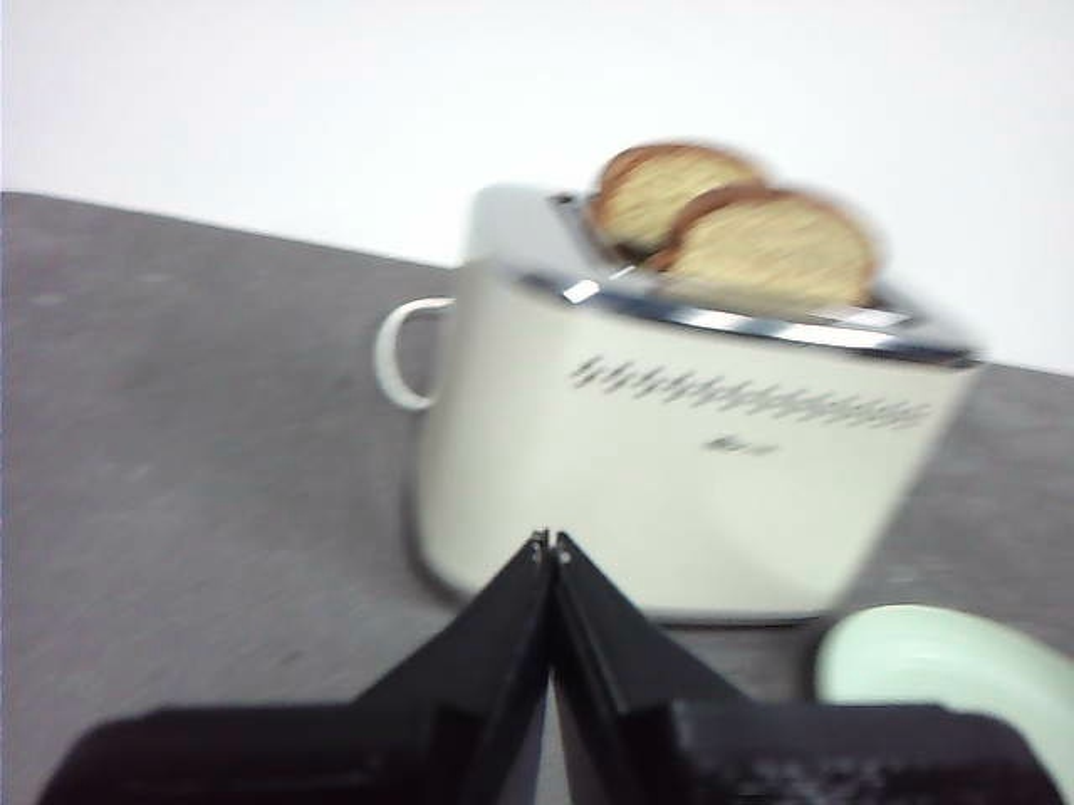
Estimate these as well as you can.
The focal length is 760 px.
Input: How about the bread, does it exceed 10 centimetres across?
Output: No
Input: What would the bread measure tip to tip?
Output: Maybe 9.3 centimetres.
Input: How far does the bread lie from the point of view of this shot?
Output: Around 33.4 centimetres.
